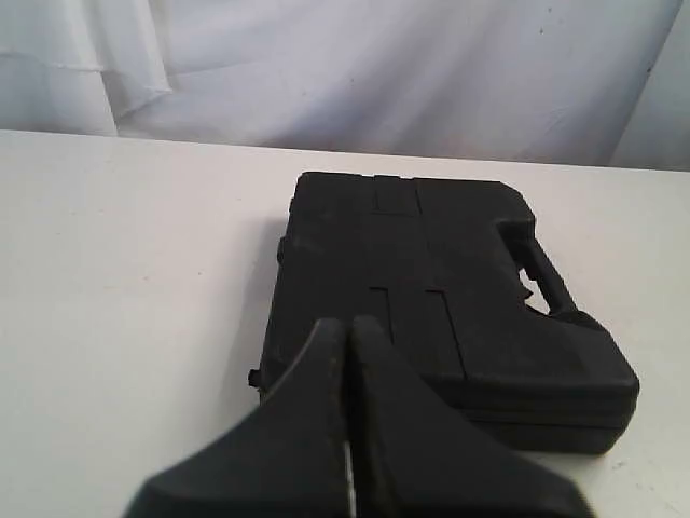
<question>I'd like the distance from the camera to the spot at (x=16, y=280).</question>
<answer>Roughly 43.3 cm from the viewpoint.</answer>
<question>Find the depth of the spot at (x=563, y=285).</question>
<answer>Approximately 39.0 cm.</answer>
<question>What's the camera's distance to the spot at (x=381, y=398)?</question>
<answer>Approximately 8.1 cm.</answer>
